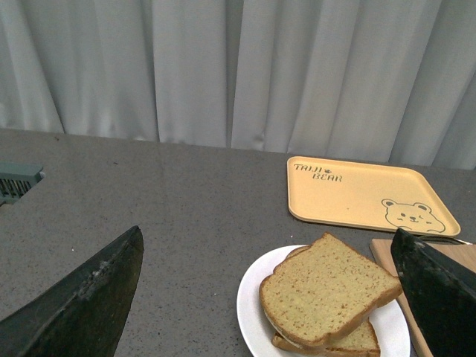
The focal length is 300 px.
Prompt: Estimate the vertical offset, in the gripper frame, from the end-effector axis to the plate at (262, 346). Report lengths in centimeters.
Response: 24.3 cm down.

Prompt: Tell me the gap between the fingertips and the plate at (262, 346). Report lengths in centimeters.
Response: 26.7 cm.

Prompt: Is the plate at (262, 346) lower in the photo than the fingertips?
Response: Yes.

